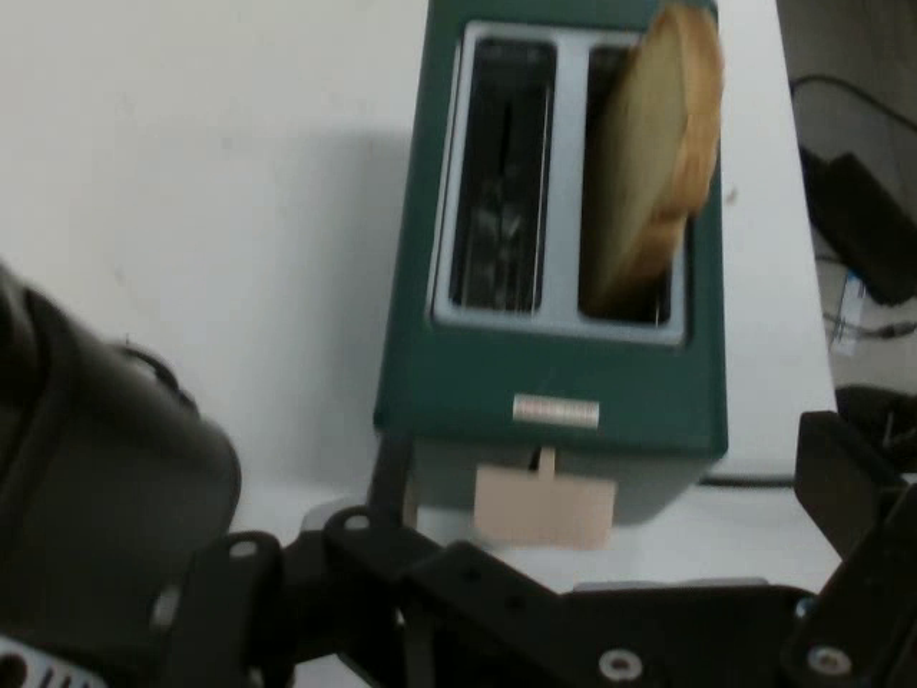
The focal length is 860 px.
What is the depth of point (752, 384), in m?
0.500
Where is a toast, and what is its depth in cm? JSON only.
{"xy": [661, 158], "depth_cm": 31.8}
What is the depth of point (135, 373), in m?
0.342
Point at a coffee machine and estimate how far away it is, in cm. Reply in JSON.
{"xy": [86, 475], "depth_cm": 30.0}
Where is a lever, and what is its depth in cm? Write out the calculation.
Position in the image: (545, 505)
Endpoints: (475, 496), (615, 501)
Apparent span = √((615 - 475)² + (501 - 496)²) = 140 px
True span ≈ 5.2 cm
Distance = focal length · true span / apparent span = 860 · 5.2 / 140 = 31.9 cm
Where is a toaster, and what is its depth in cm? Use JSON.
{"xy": [559, 367], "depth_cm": 31.7}
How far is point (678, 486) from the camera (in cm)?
34.6
